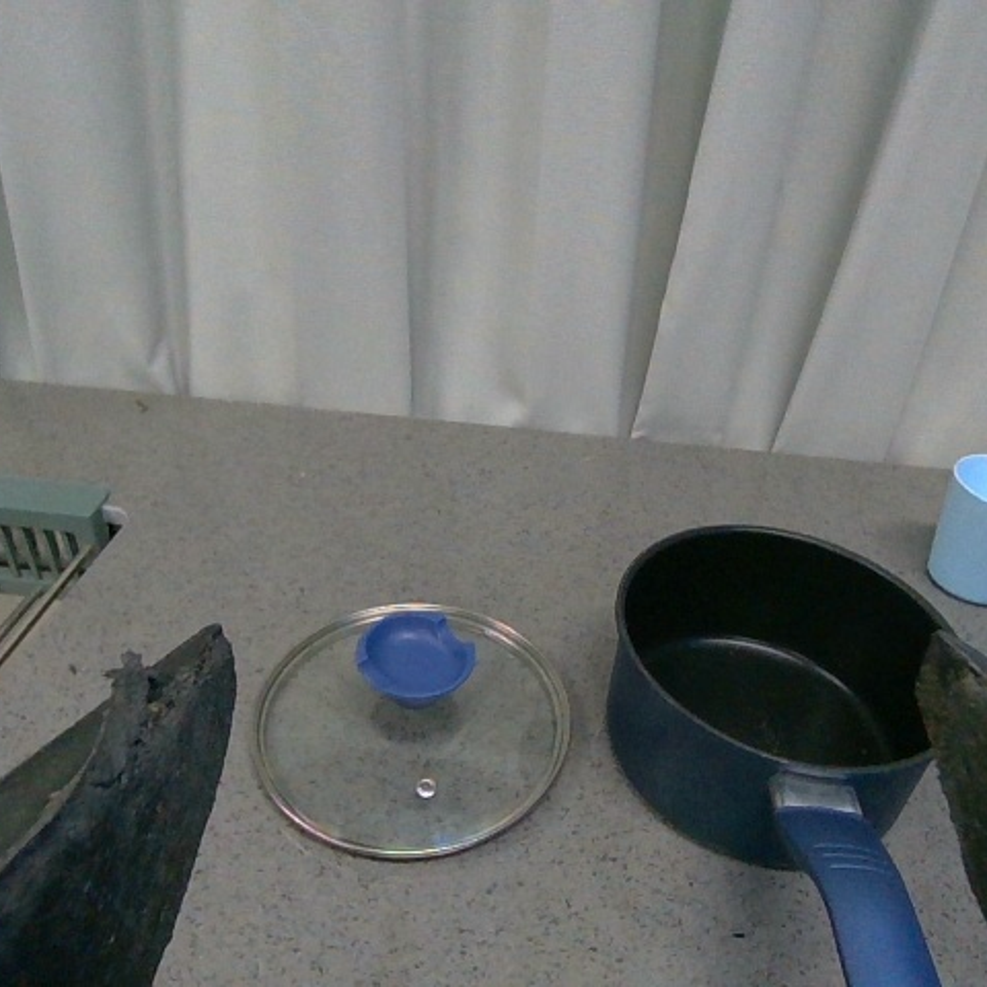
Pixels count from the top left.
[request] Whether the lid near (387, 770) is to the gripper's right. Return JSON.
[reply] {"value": false}
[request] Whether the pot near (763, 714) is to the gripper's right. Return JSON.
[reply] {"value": true}
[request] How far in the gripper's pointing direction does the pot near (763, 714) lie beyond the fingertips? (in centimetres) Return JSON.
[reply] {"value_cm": 26.0}
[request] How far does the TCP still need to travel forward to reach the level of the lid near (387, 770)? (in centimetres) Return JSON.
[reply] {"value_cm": 21.5}
